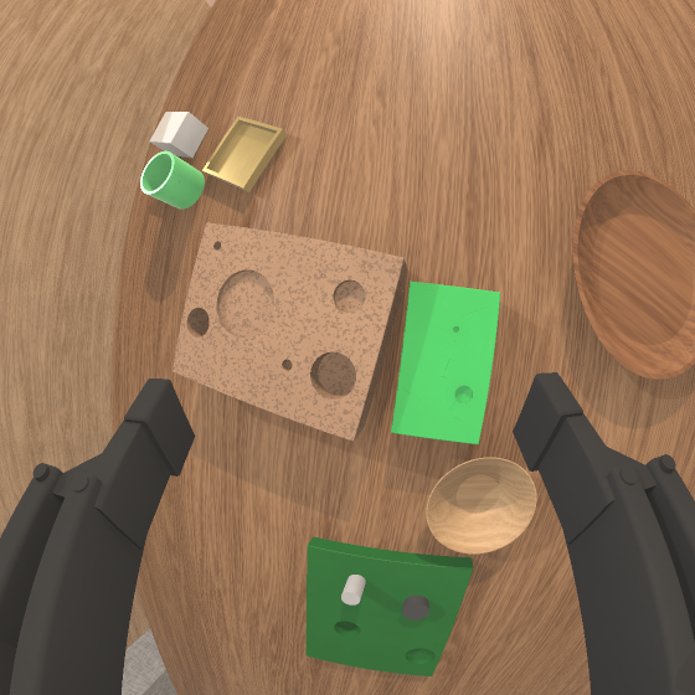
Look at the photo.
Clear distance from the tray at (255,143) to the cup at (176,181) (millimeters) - 6 mm
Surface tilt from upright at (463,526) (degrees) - 44°
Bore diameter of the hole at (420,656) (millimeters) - 33 mm
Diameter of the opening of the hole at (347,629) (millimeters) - 29 mm
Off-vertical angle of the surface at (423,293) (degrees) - 90°
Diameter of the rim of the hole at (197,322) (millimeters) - 24 mm
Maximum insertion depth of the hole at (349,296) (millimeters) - 6 mm
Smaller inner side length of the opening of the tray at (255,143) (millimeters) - 55 mm
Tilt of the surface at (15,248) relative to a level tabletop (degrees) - 90°
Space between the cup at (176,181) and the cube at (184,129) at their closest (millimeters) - 16 mm
